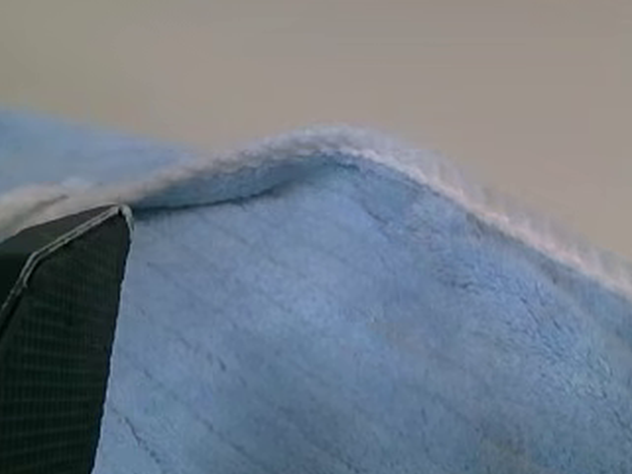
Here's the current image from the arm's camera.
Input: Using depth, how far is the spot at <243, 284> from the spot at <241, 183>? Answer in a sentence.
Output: distance from the spot at <243, 284> to the spot at <241, 183> is roughly 4.2 centimeters
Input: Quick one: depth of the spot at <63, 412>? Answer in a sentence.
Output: From the viewpoint of this photo, the spot at <63, 412> is 7.9 centimeters away.
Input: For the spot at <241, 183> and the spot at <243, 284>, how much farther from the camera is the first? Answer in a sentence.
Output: With the spot at <243, 284> set to zero depth, the spot at <241, 183> sits at 3.2 centimeters.
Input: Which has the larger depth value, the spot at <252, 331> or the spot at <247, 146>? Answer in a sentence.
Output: Of the spot at <252, 331> and the spot at <247, 146>, the one with the larger depth is the spot at <247, 146>.
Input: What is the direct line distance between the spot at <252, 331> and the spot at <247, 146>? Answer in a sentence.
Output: The segment joining the spot at <252, 331> and the spot at <247, 146> has a length of 6.7 centimeters.
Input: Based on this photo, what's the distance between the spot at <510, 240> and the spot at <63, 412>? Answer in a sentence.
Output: The actual distance between the spot at <510, 240> and the spot at <63, 412> is close to 15.6 centimeters.
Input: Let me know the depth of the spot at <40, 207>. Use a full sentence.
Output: The distance between the camera and the spot at <40, 207> comes out to 22.0 centimeters.
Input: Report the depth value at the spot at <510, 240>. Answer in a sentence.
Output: The distance from the camera to the spot at <510, 240> is 21.3 centimeters.
